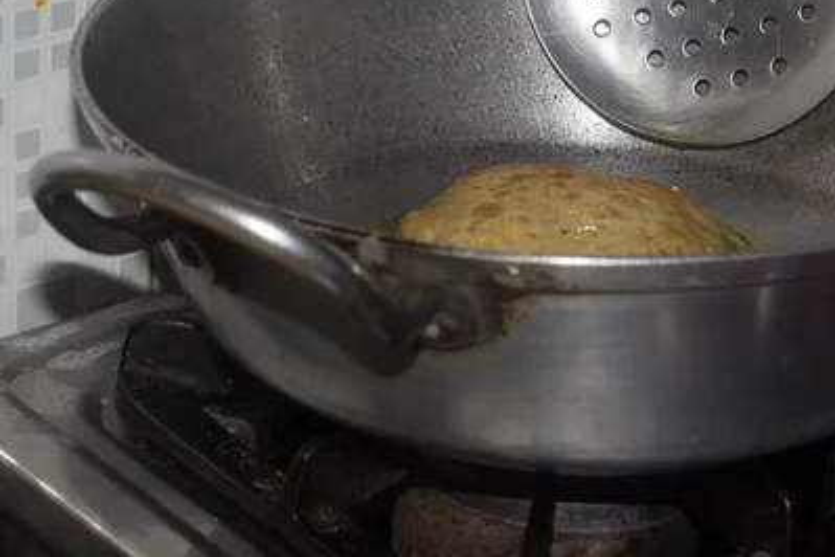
Input: Which is nearer to us in this shot, the pan rim or the golden brown puri?
Output: the pan rim
Input: Find the distance between the second pan handle at (243, 231) and the camera. (Unit: mm)
Output: 718 millimeters
Input: Work out how far the pan rim at (622, 269) is from the second pan handle at (243, 231). (Unit: mm)
Output: 94 millimeters
Input: Roughly how far is the golden brown puri at (566, 214) from pixel (116, 426) in the actual scene? (Unit: mm)
Output: 148 millimeters
Input: Guess how far pixel (193, 363) is from the lens. (Unit: mm)
Output: 895 millimeters
Input: Please tell me the depth of pixel (116, 426) as seen from the camera. (Unit: mm)
Output: 867 millimeters
